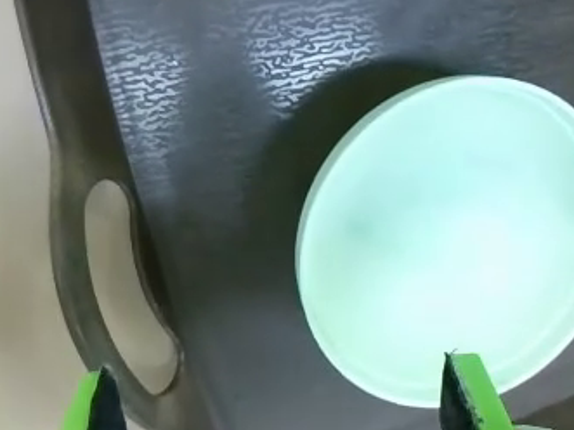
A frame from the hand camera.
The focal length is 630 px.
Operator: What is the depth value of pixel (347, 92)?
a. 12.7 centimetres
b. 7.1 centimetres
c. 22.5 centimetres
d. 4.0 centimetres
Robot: c
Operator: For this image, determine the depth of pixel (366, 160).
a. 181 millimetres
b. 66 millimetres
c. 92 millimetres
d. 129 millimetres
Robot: a
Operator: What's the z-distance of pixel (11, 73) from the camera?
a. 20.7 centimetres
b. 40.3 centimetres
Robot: a
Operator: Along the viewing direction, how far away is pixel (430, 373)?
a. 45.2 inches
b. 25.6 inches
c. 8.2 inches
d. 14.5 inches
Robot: c
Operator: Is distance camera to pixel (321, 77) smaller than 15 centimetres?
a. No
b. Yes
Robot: a
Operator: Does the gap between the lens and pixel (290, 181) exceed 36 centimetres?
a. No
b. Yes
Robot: a
